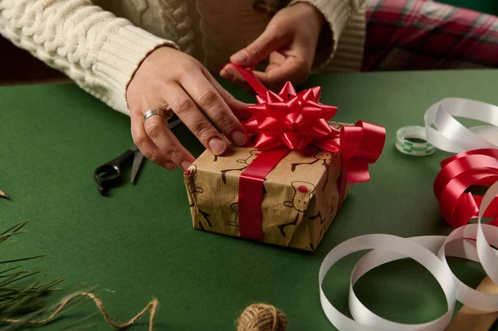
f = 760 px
Between the scissors and the kraft paper gift box at (282, 171), the greater distance from the camera belongs to the scissors.
